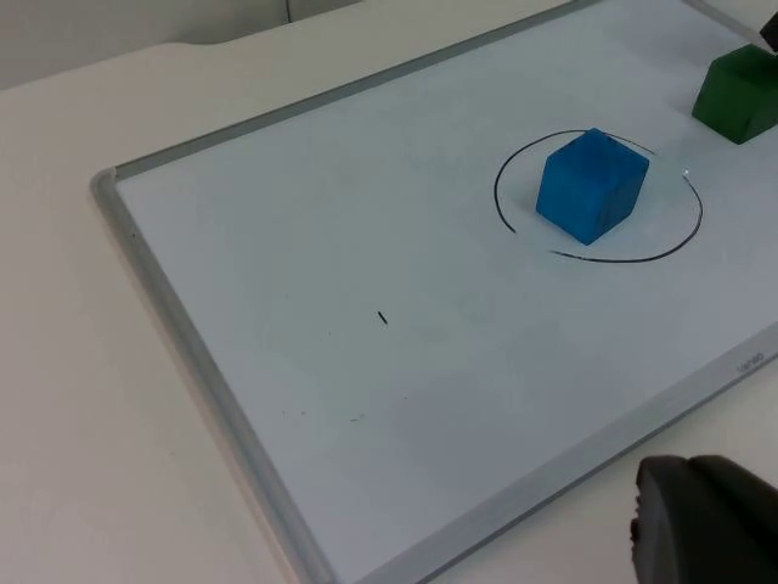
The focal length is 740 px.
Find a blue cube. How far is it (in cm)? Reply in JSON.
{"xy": [592, 184], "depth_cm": 48.8}
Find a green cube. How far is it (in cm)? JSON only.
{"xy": [738, 93], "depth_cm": 56.9}
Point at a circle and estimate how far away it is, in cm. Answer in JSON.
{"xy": [511, 220], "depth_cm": 53.8}
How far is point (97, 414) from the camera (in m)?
0.440
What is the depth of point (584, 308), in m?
0.487
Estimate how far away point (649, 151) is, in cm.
58.7
